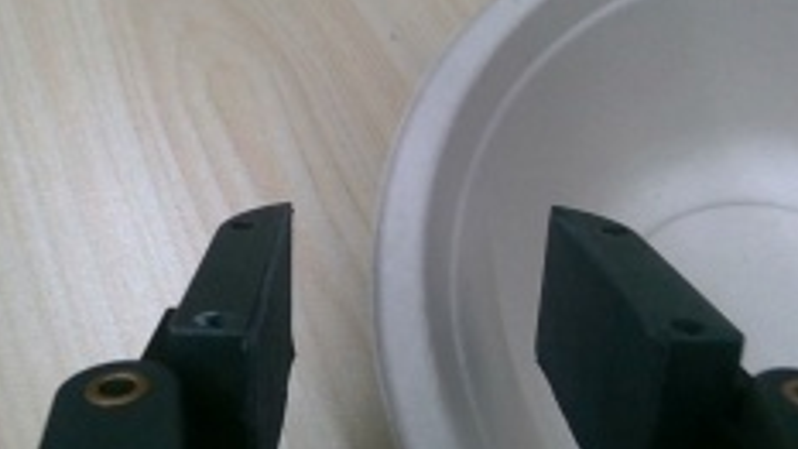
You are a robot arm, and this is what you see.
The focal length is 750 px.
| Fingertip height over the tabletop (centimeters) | 3.3 |
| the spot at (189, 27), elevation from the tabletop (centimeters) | 0.0 |
